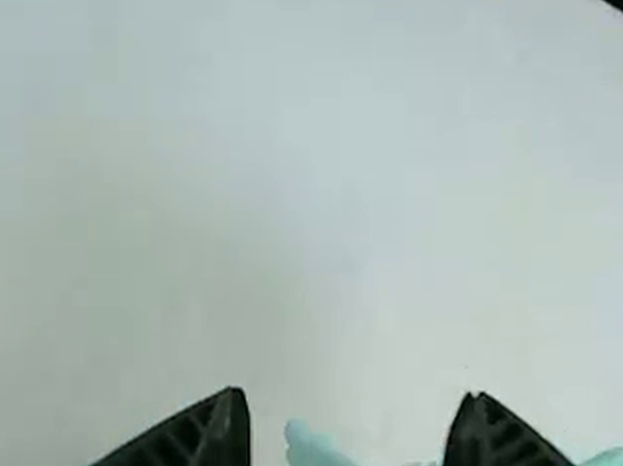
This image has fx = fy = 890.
**From this vantage point, how far off is the point at column 151, row 112? No need to be exact.**
41 cm

**From this vantage point, how far off is the point at column 288, row 233? No need to be exact.**
39 cm

**From this vantage point, how far off is the point at column 449, row 369? No need to be exact.**
36 cm

